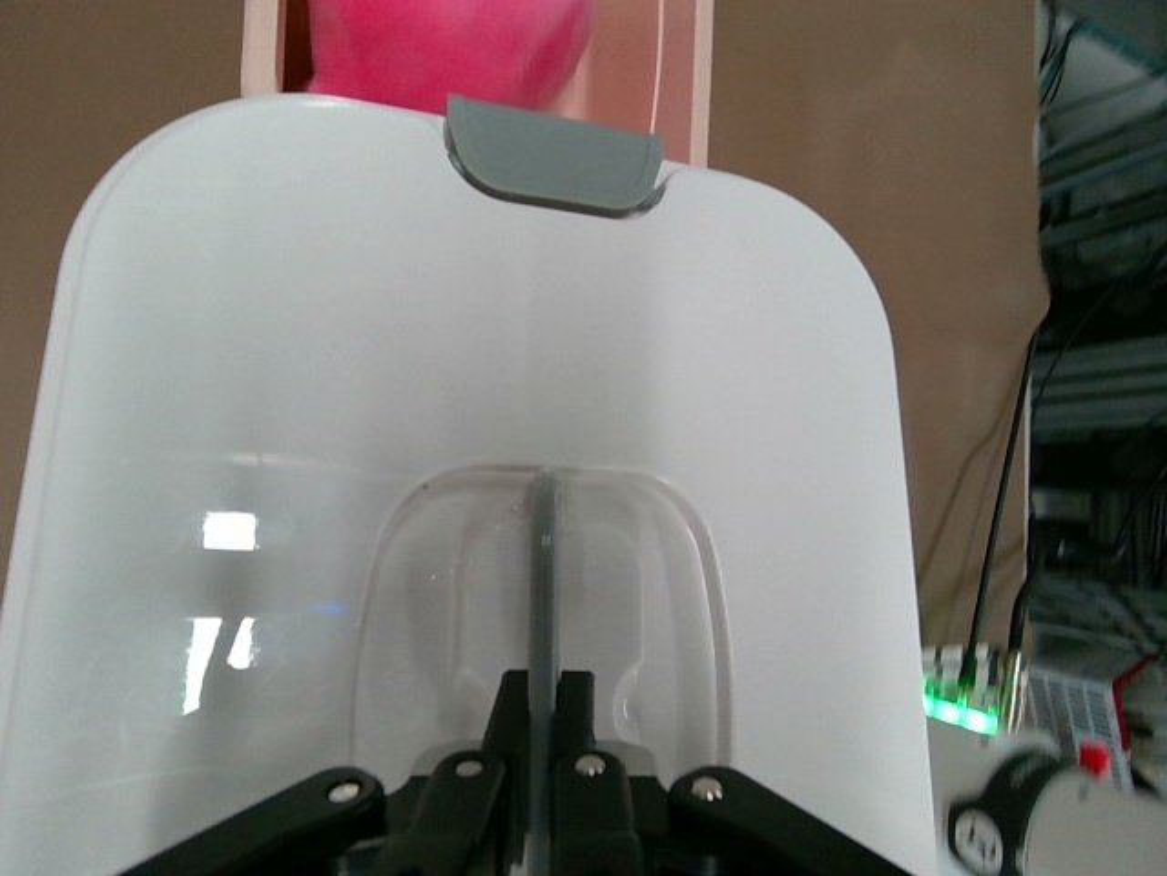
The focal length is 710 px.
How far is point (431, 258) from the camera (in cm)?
20.6
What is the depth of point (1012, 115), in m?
0.761
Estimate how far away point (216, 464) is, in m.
0.179
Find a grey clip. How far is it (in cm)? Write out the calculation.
Location: (524, 156)
Opposite edges: (447, 141), (655, 183)
Span in the image = √((655 − 447)² + (183 − 141)²) = 212 px
Real span ≈ 6.4 cm
Depth = focal length × real span ÷ span in the image = 710 × 6.4 ÷ 212 = 21.4 cm
